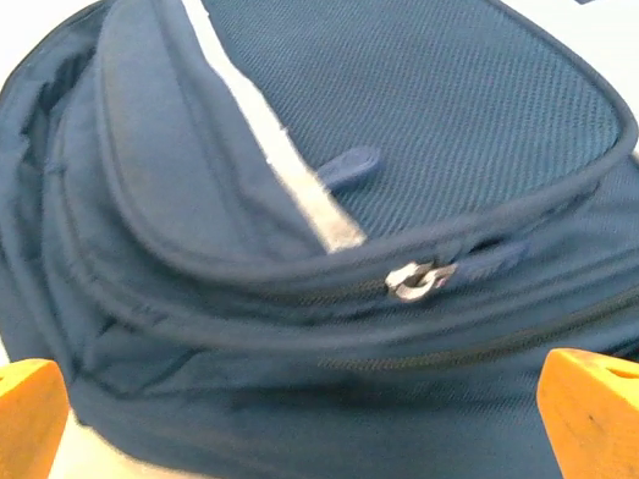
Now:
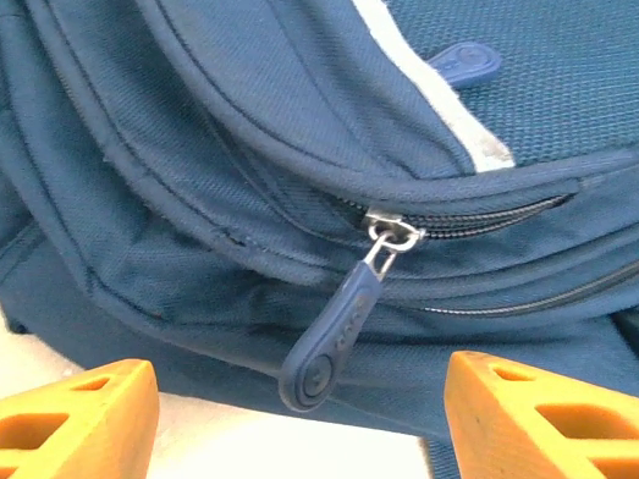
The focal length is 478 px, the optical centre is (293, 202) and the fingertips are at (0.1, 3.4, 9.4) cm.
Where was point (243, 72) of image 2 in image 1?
[168, 205]
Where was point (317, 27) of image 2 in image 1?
[229, 162]
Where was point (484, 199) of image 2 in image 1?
[332, 274]
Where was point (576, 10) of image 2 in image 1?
[463, 99]
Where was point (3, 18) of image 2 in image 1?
[45, 194]
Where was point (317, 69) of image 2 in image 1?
[229, 193]
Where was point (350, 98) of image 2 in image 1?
[248, 210]
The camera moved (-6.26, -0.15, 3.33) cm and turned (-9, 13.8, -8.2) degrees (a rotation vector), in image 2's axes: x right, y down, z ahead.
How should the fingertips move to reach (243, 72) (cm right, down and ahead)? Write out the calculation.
Same point in image 1: (168, 205)
Lens distortion: small
Corrected for the turn = (168, 205) rotated by (9, -13.8, 8.2) degrees = (38, 97)
Disparity in x = 38 − 243 = -205 px
Pixels from centre = 38 − 293 = -255 px
Depth = (focal length × move right − pixels from centre × move ahead) / disparity = (478 × (-6.26) − (-255) × 3.33) / (-205) = (-2992.28 − (-849.15)) / (-205) = -2143.13 / (-205) = 10.5 cm
Right of the camera = (x − centre x) × depth / focal length = (243 − 293) × 10.5 / 478 = -1.1 cm
Down from the camera = (y − centre y) × depth / focal length = (72 − 202) × 10.5 / 478 = -2.9 cm
Offset = (right, down, depth) − fingertips = (-1.1, -2.9, 10.5) − (0.1, 3.4, 9.4) = (-1.2, -6.3, 1.1) cm
Would the fingertips close on that exact spot? no
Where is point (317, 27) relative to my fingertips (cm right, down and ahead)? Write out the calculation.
Same point in image 1: (229, 162)
Lens distortion: small
Corrected for the turn = (229, 162) rotated by (9, -13.8, 8.2) degrees = (115, 61)
Disparity in x = 115 − 317 = -202 px
Pixels from centre = 115 − 293 = -178 px
Depth = (focal length × move right − pixels from centre × move ahead) / disparity = (478 × (-6.26) − (-178) × 3.33) / (-202) = (-2992.28 − (-592.74)) / (-202) = -2399.54 / (-202) = 11.9 cm
Right of the camera = (x − centre x) × depth / focal length = (317 − 293) × 11.9 / 478 = 0.6 cm
Down from the camera = (y − centre y) × depth / focal length = (27 − 202) × 11.9 / 478 = -4.4 cm
Offset = (right, down, depth) − fingertips = (0.6, -4.4, 11.9) − (0.1, 3.4, 9.4) = (0.5, -7.8, 2.5) cm
Would the fingertips close on that exact spot? no
